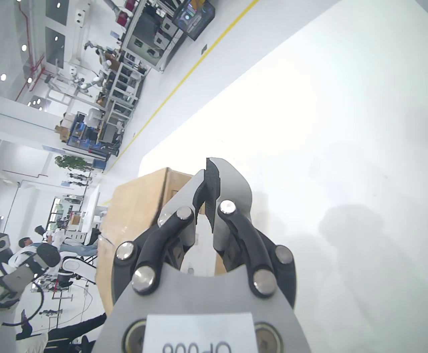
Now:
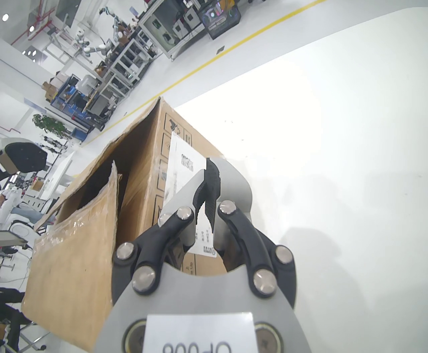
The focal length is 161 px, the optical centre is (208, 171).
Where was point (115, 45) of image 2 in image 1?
[107, 74]
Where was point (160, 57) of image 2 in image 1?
[151, 72]
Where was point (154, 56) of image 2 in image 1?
[145, 73]
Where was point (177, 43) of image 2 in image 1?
[162, 55]
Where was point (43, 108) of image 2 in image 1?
[61, 150]
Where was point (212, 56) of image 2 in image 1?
[198, 57]
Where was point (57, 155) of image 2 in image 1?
[85, 187]
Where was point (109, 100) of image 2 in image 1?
[116, 126]
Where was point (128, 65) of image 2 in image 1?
[124, 89]
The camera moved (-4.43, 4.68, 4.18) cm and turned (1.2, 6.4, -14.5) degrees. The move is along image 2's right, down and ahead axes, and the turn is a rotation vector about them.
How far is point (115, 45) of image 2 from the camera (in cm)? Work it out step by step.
Match in image 1: (107, 74)
Lens distortion: too large to triangulate
Estimated depth ≈ 384.7 cm
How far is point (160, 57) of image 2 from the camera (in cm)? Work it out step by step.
Match in image 1: (151, 72)
Lens distortion: small
Without the rotation = (151, 72) rotated by (-1.2, -6.4, 14.5) degrees = (158, 59)
Disparity in x = 158 − 160 = -2 px, too small to triangulate
Estimated depth ≈ 387.4 cm
